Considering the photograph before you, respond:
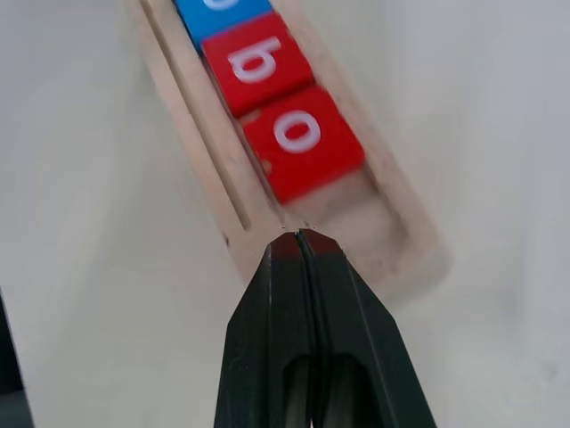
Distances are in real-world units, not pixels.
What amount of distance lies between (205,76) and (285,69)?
0.029 metres

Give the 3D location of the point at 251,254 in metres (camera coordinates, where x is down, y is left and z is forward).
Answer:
(0.012, 0.008, 0.104)

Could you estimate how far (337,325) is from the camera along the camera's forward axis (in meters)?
0.060

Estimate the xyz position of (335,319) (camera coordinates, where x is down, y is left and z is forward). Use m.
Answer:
(0.018, -0.010, 0.061)

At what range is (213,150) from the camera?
4.62 inches

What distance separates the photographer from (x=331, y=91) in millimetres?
122

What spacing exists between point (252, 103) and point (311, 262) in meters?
0.064

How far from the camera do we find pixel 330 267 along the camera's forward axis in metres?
0.072

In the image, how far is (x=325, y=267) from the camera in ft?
0.236

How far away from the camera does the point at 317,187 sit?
0.110 meters

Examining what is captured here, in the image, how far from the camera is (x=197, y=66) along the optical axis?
0.126 metres

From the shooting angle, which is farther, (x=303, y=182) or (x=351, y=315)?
(x=303, y=182)

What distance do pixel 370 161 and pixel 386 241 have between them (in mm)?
27

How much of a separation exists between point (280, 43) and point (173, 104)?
0.142 ft

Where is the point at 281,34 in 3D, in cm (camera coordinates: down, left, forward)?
(-6.2, -0.1, 12.1)

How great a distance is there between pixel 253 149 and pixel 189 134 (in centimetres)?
2.5

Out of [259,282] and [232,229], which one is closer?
[259,282]

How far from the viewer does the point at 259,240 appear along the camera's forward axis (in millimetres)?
106

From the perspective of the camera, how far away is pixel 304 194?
4.28 inches

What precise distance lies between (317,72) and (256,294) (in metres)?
0.089

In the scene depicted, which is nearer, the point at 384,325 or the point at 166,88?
the point at 384,325
